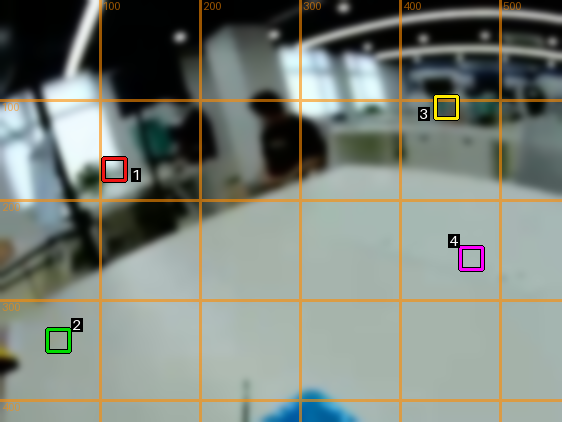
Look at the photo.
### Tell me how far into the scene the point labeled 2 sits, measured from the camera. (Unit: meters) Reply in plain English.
The z-distance from the camera to the point labeled 2 is 0.364 m.

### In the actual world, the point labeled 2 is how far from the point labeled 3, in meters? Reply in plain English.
distance from the point labeled 2 to the point labeled 3 is roughly 5.303 m

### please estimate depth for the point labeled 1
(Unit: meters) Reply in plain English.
The point labeled 1 appears at a camera distance of 3.516 m.

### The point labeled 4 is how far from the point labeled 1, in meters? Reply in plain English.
The distance separating the point labeled 1 and the point labeled 4 is roughly 3.930 m.

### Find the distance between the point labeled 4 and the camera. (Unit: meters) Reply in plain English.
The distance between the lens and the point labeled 4 is 0.403 m.

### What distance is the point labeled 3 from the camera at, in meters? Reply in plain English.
The range from the camera to the point labeled 3 is 4.321 m.

